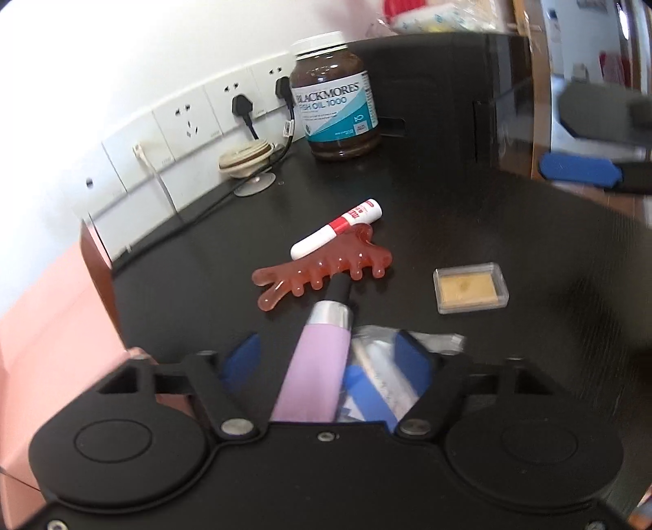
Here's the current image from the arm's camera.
What distance is the spot at pixel (467,232) from the camera at?
0.218 meters
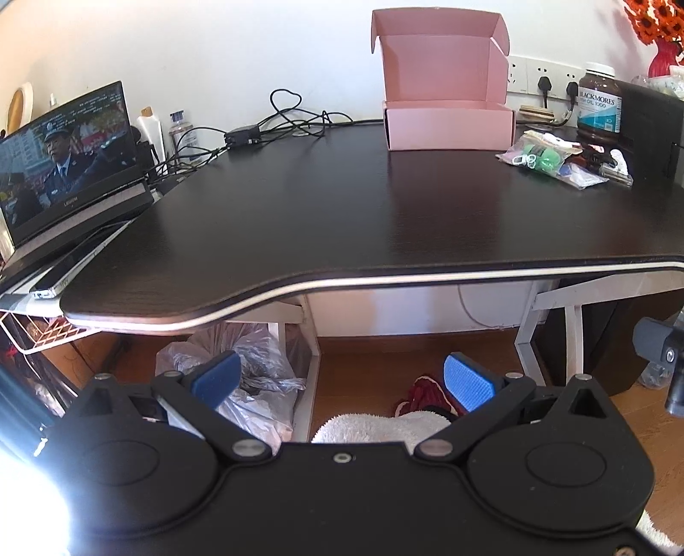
What distance is the spot at pixel (506,208) from the camera at?
0.237 meters
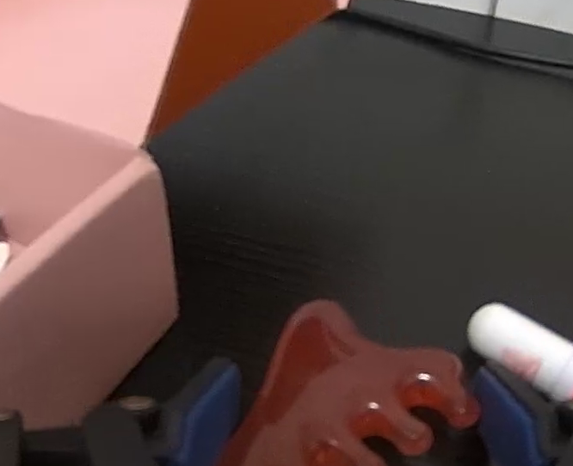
What distance is the spot at pixel (306,286) from the camera at?
0.202 meters
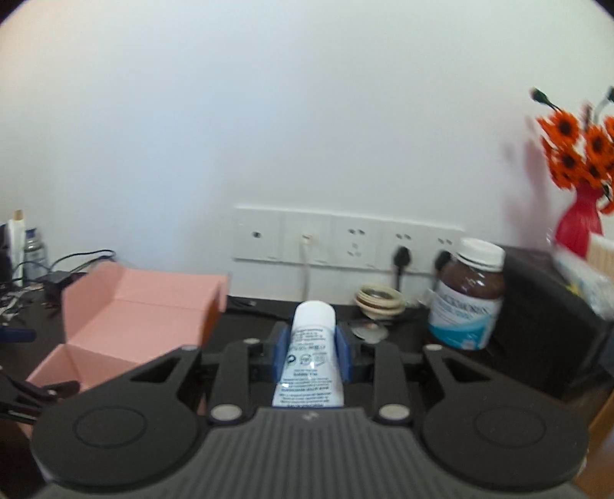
What distance is the spot at pixel (259,174) from the camera at?
0.461 meters
